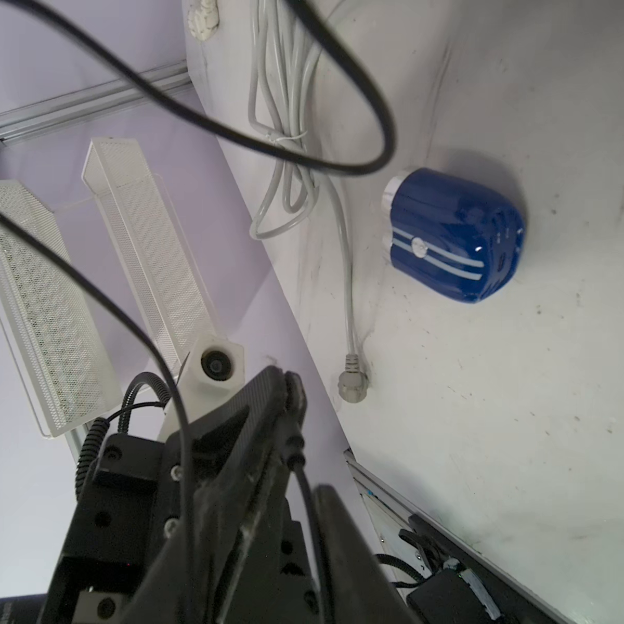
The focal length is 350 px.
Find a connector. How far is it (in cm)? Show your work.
Pixel: (353, 382)
Opposite edges: (349, 402), (358, 357)
Apparent span = sqrt((358 - 349)^2 + (402 - 357)^2) = 46 px
True span ≈ 4.8 cm
Distance = focal length * true span / apparent span = 350 * 4.8 / 46 = 36.5 cm
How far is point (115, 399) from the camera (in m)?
0.56
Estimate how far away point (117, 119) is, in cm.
66.1
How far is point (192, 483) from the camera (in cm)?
12.4
